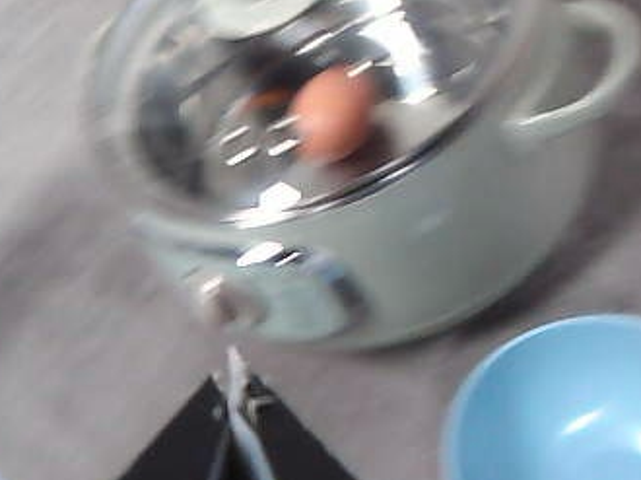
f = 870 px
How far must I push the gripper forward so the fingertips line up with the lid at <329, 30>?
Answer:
15.8 in
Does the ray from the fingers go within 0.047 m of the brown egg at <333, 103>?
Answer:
no
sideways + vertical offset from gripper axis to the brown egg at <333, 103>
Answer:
right 2.1 in / down 1.3 in
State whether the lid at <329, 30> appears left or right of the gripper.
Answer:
right
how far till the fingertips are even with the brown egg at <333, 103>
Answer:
13.3 in
